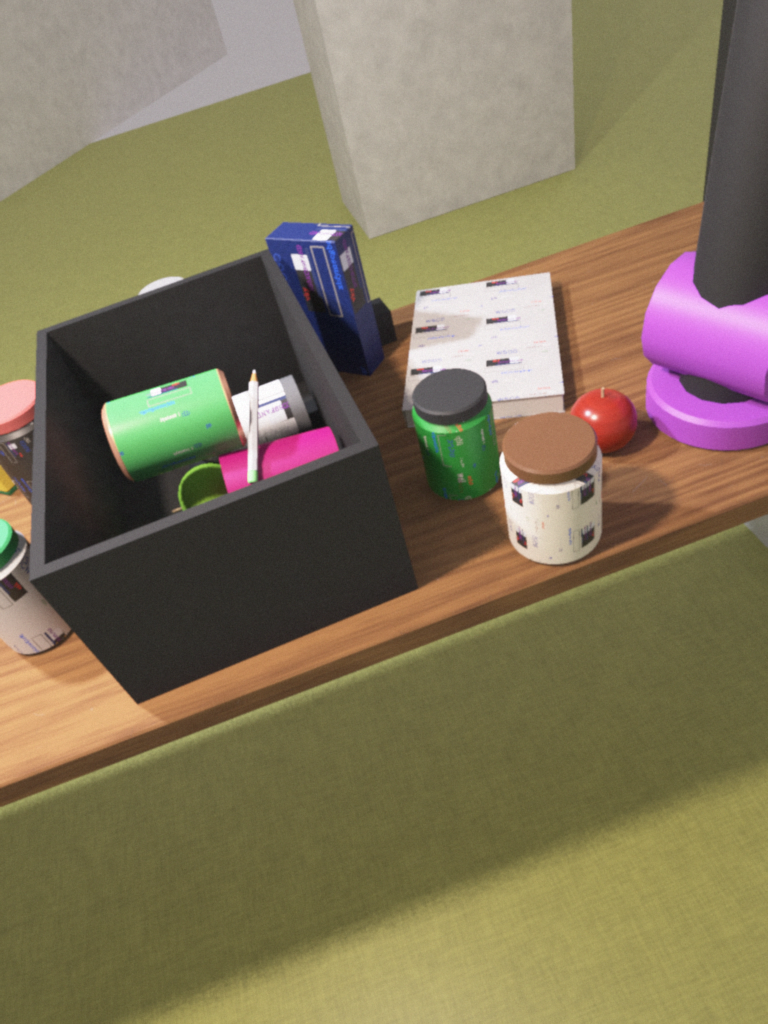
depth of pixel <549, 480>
22.2 inches
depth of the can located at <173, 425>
24.7 inches
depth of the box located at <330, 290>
32.3 inches
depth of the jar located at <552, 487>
22.4 inches
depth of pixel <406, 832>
48.0 inches
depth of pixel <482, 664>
55.5 inches
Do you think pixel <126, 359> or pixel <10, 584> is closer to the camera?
pixel <10, 584>
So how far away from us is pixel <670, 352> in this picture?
26.3 inches
